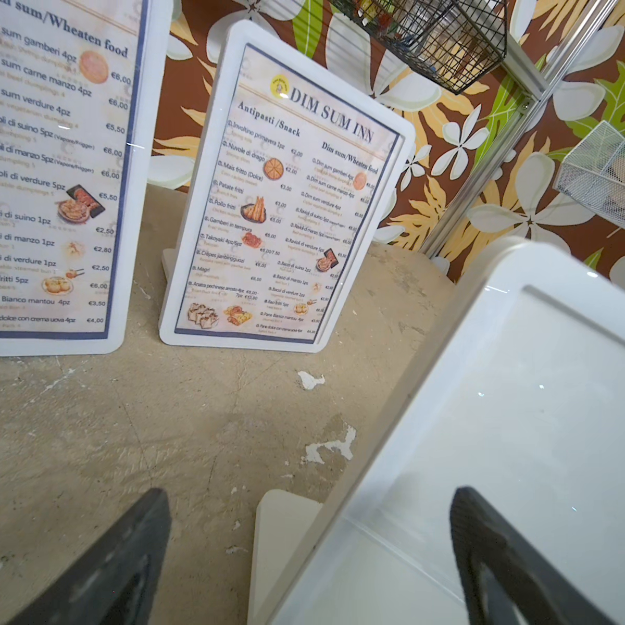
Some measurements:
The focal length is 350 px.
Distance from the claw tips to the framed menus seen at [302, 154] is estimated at 23 cm.
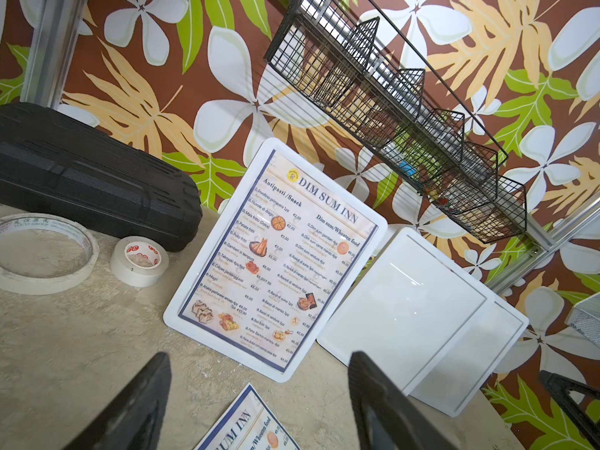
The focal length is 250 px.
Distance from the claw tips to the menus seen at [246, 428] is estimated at 20 cm.
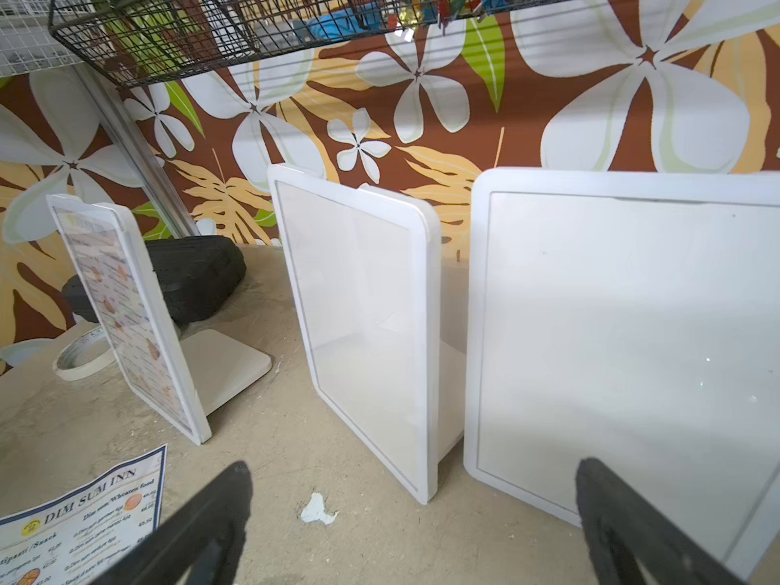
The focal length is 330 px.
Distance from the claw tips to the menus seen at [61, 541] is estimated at 39 cm.
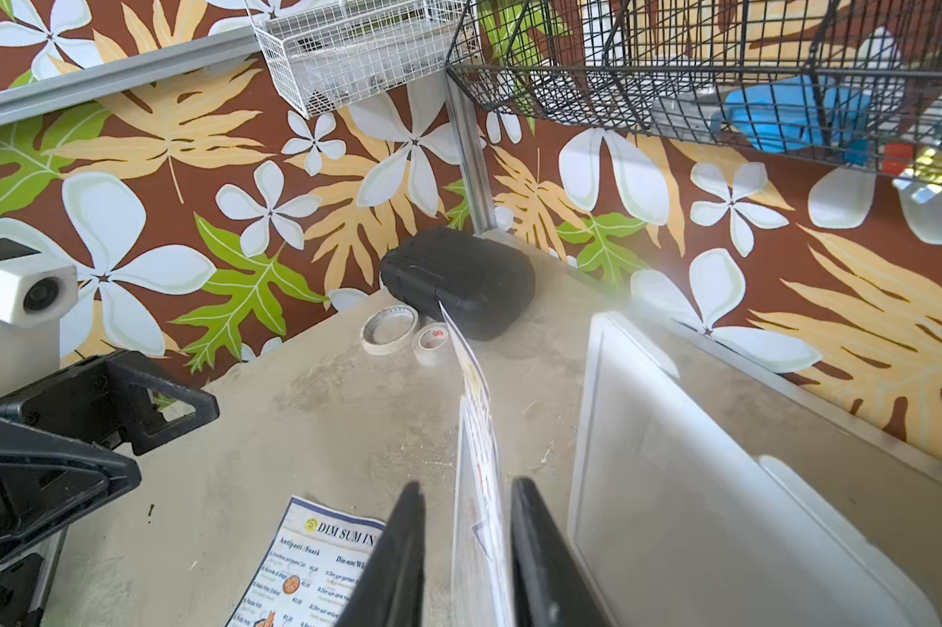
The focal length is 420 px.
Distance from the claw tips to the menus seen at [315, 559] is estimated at 39 cm.
